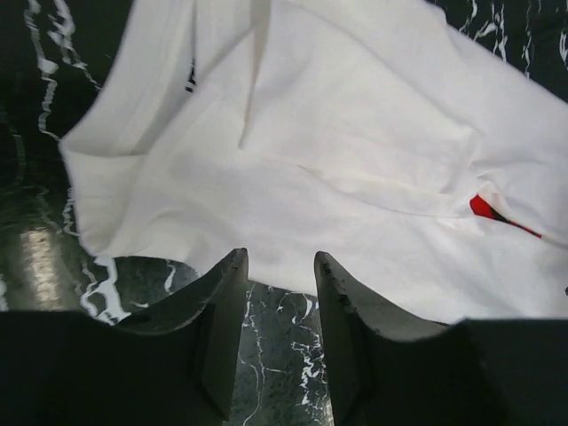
**Camera-to-white t-shirt near column 337, row 143 range?**
23.7 cm or so.

**Is the point at column 69, row 38 more in the foreground than the point at column 301, row 243?**
yep

**What is the depth value of the point at column 177, row 198?**
Around 20.0 cm.

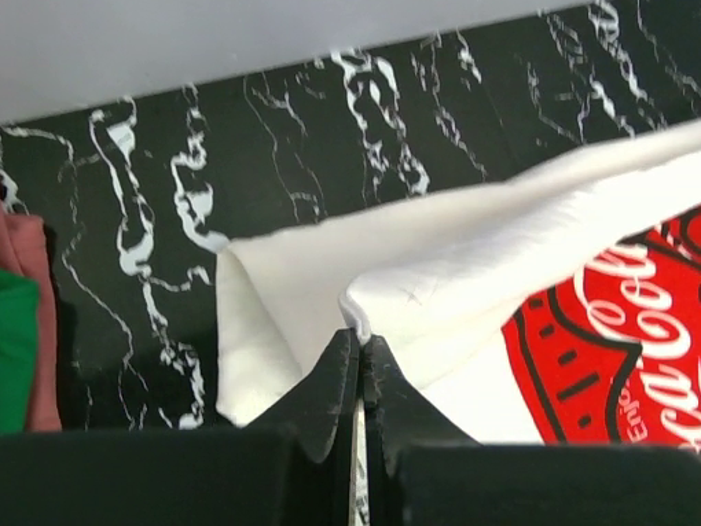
**Camera-to-point at column 546, row 492 range?**
3.1 cm or so.

**Is the point at column 175, row 409 more in the foreground than the point at column 665, row 409?**
yep

**What is the depth value of the point at column 173, row 451?**
Around 3.4 cm.

